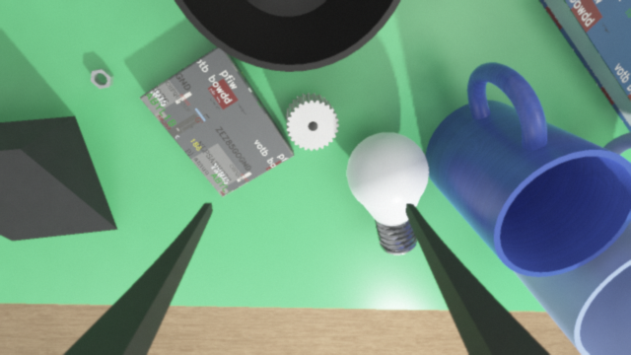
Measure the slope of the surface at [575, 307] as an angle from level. About 89°.
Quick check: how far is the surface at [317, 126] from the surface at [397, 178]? About 5 centimetres.
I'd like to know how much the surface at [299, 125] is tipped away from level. About 0°.
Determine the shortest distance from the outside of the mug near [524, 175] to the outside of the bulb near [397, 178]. About 1 centimetre.
